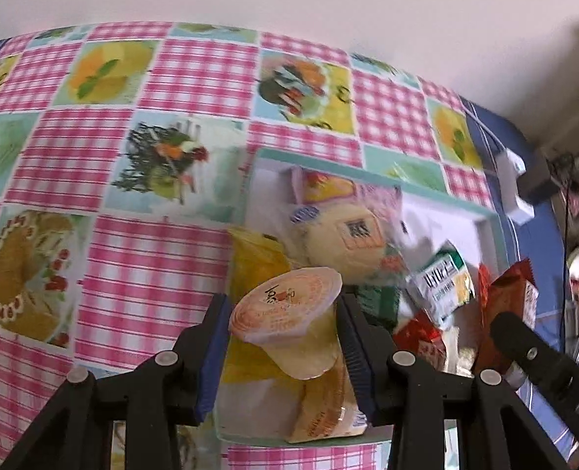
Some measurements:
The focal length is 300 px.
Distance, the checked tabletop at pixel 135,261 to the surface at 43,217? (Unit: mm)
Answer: 105
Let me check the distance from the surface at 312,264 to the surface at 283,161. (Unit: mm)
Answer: 110
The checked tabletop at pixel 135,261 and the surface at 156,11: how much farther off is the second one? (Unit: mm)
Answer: 82
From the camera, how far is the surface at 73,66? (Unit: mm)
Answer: 264
